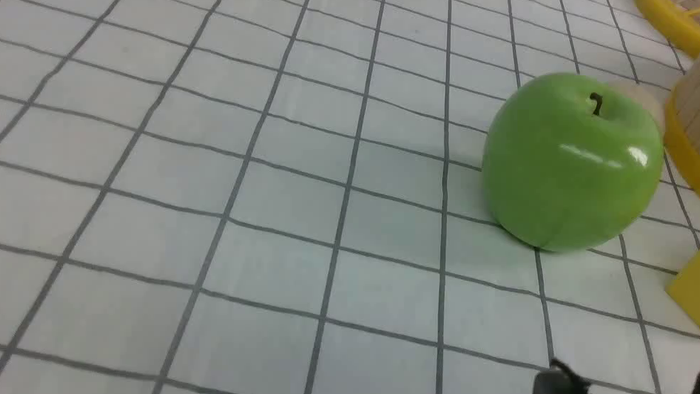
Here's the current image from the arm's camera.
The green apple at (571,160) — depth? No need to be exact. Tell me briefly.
Around 27 centimetres.
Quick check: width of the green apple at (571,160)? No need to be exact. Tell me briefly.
Just about 8 centimetres.
